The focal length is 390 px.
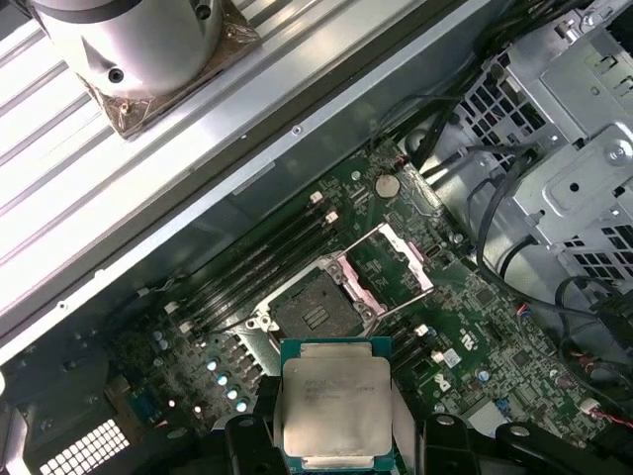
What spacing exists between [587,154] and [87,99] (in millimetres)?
421

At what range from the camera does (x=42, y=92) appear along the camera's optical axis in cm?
37.3

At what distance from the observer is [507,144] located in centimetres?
31.2

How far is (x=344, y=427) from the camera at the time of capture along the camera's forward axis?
152mm

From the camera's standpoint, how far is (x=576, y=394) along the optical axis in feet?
1.046

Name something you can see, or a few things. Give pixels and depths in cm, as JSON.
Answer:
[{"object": "cpu cover", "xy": [388, 265], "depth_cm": 32.9}]

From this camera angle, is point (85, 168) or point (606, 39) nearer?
point (606, 39)

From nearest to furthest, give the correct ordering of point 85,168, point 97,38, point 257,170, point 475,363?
point 257,170, point 97,38, point 475,363, point 85,168

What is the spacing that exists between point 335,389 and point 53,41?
0.343 metres

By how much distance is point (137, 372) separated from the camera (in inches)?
12.79

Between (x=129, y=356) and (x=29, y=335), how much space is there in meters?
0.155

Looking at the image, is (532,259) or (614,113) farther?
(532,259)

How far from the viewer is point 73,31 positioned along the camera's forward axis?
11.06 inches

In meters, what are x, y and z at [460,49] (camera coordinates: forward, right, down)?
(0.277, 0.104, -0.136)

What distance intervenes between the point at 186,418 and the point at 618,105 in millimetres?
389

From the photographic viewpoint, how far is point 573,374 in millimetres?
310

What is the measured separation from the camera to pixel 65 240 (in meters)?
0.359

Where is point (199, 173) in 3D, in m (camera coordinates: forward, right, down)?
(0.186, -0.054, -0.032)
